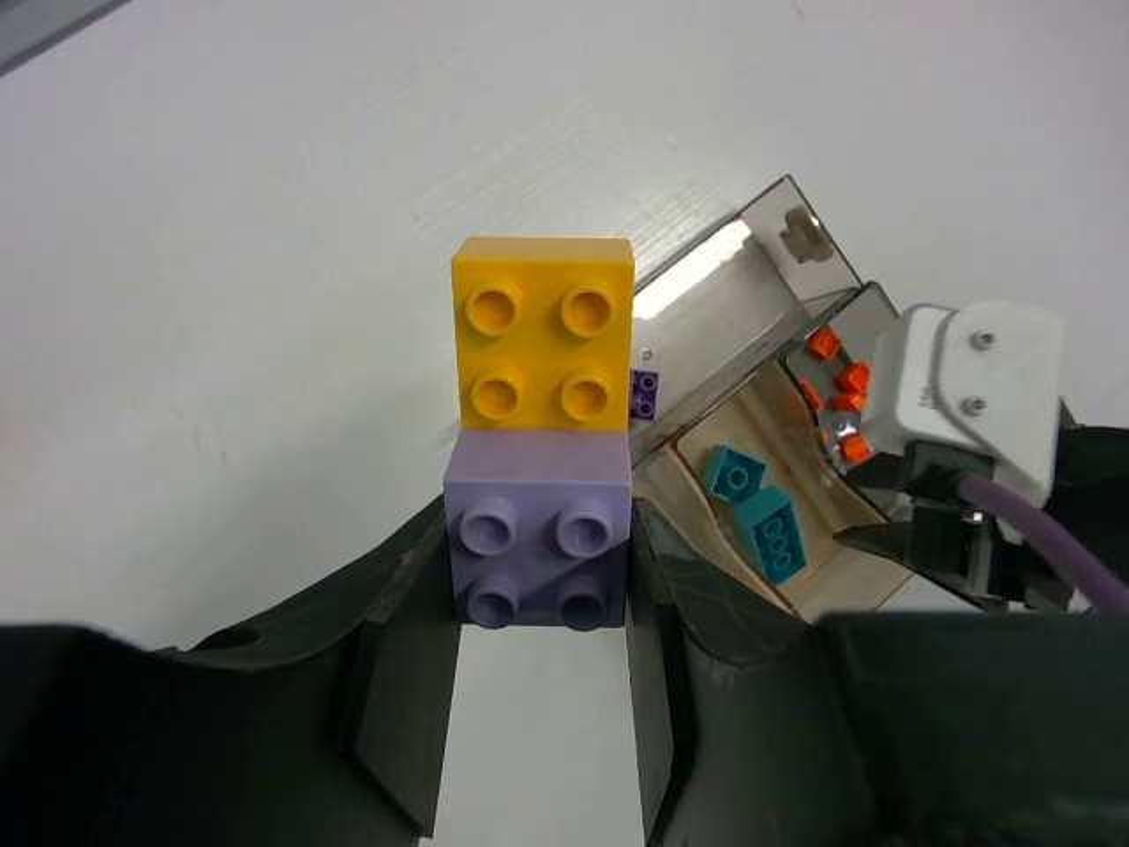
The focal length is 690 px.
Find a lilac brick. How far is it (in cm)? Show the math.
Position in the image: (535, 498)
Edges: (538, 431), (538, 623)
Apparent size = 623 − 431 = 192 px
Actual size ≈ 3.6 cm
Depth = focal length × actual size ÷ apparent size = 690 × 3.6 ÷ 192 = 12.9 cm
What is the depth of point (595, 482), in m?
0.118
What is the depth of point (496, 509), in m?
0.117
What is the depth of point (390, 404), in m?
0.410
